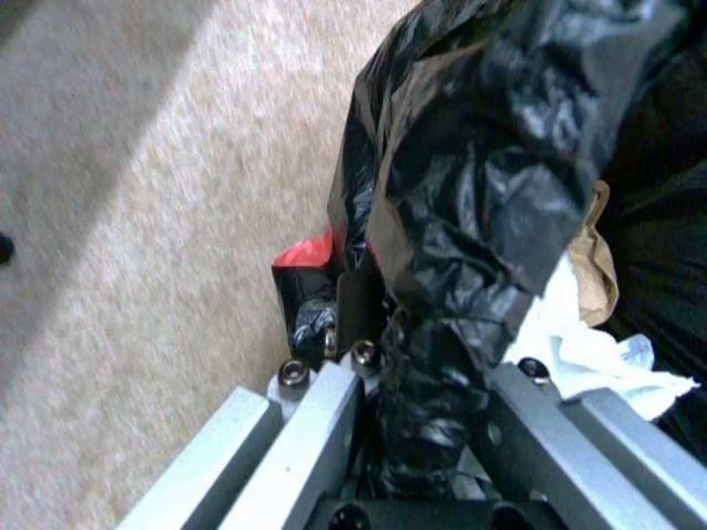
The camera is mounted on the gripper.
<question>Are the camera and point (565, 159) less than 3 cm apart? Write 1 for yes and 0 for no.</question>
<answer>0</answer>
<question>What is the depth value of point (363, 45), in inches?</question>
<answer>19 in.</answer>
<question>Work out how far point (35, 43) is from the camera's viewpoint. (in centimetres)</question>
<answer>39 cm.</answer>
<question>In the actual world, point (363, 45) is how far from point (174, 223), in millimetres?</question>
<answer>308 mm.</answer>
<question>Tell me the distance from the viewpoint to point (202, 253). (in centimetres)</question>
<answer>35 cm.</answer>
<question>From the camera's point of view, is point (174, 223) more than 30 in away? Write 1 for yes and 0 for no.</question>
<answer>0</answer>
